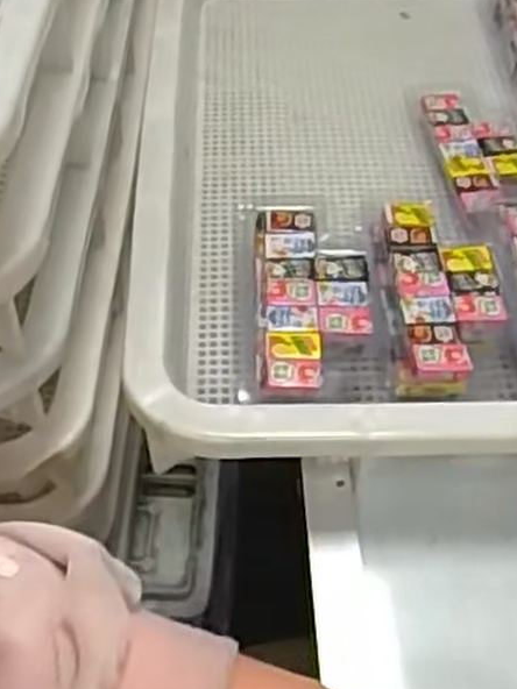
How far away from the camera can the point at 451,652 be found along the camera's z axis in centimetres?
41.6

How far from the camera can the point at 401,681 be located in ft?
1.35

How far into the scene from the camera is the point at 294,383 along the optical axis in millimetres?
423

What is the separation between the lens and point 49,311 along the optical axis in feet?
1.38

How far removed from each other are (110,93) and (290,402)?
0.777 feet

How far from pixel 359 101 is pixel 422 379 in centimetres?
27.7

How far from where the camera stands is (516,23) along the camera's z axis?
654 mm

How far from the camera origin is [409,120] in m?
0.61

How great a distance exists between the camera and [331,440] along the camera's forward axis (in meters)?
0.41

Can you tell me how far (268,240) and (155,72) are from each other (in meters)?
0.18

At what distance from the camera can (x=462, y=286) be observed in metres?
0.47

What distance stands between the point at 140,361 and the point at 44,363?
45 millimetres

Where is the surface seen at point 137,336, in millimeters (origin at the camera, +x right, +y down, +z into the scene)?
(-59, -4, 441)

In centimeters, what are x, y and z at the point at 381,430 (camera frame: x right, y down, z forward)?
(5.5, 3.8, 41.0)

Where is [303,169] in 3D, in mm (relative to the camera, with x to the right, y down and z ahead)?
(30, -118, 600)

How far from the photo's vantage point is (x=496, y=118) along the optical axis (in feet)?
1.96
